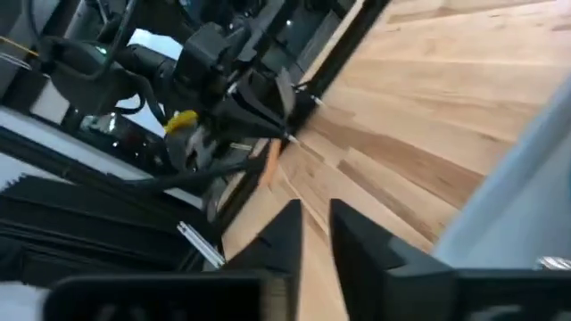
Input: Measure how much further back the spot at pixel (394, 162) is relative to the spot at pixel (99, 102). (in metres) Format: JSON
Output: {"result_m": 0.131}
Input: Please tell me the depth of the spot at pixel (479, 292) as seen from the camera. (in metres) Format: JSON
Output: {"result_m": 0.034}
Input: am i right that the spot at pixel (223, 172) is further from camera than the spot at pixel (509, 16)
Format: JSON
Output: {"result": true}
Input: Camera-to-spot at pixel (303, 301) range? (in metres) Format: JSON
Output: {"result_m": 0.405}
